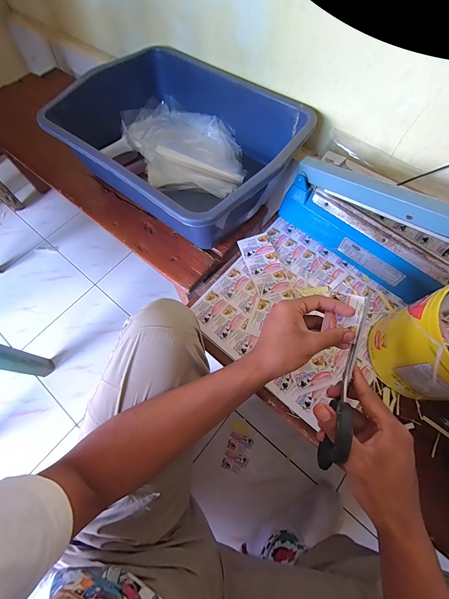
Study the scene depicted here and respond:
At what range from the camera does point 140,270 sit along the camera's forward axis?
87.0cm

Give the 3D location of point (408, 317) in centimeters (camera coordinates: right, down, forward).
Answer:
(26.0, 2.5, 36.3)

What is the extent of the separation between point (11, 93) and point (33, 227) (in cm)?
42.0

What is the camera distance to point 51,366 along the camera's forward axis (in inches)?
29.30

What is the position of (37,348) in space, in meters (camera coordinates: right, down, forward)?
(-0.576, 0.151, 0.791)

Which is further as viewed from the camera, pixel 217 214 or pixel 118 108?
pixel 118 108

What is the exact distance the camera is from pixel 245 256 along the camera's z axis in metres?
0.533

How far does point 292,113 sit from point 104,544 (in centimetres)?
79.2

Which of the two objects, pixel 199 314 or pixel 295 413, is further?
pixel 199 314

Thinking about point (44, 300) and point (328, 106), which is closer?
point (328, 106)

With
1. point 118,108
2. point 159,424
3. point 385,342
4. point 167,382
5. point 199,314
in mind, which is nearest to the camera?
point 159,424

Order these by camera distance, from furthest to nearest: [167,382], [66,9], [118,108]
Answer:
[66,9]
[118,108]
[167,382]

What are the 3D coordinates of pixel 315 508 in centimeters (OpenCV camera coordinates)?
(20.7, 47.3, 58.2)

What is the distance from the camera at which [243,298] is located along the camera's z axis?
49.8 cm

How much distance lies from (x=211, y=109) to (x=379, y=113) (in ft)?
1.244

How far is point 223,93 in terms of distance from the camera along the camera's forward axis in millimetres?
594

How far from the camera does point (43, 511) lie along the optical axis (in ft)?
0.743

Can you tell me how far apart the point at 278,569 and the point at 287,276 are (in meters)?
0.454

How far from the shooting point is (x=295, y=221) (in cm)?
55.0

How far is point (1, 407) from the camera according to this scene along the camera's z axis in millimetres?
725

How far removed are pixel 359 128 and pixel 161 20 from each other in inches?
22.03

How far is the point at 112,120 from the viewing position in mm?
659

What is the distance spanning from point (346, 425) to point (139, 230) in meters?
0.536
